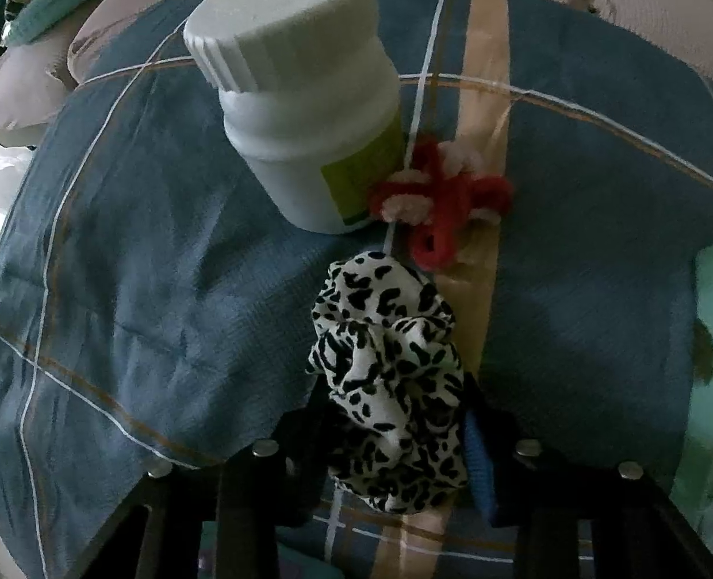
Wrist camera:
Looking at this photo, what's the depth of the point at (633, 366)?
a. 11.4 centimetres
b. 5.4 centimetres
a.

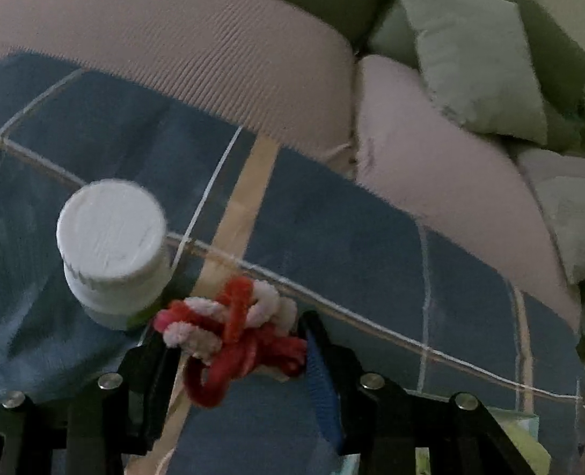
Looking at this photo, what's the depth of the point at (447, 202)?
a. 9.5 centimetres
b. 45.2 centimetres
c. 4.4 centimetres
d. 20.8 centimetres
b.

